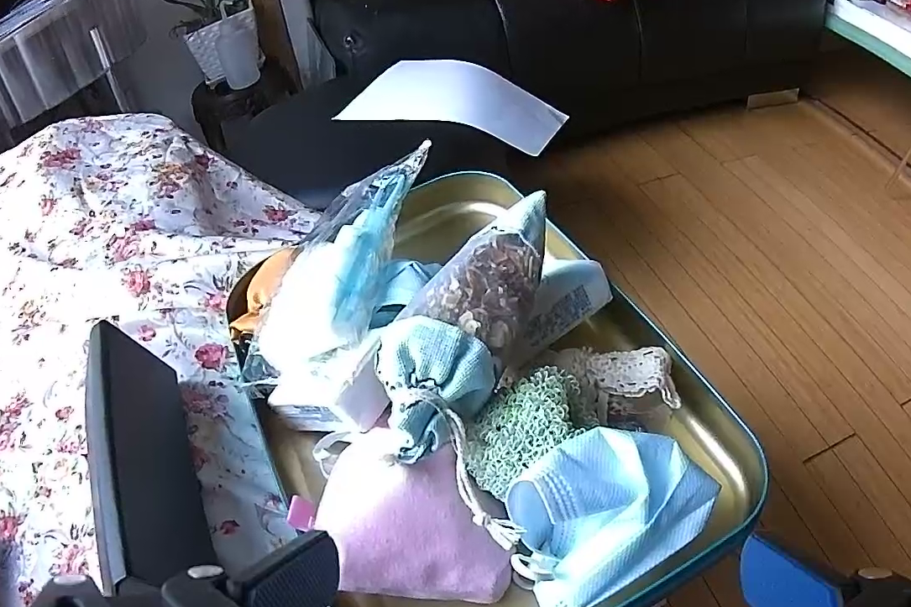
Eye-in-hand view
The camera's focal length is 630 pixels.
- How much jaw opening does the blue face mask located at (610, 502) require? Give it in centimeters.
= 7
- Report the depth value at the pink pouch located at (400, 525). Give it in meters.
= 0.23
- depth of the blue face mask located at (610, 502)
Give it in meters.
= 0.21
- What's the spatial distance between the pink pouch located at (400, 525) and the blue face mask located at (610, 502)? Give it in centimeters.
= 8
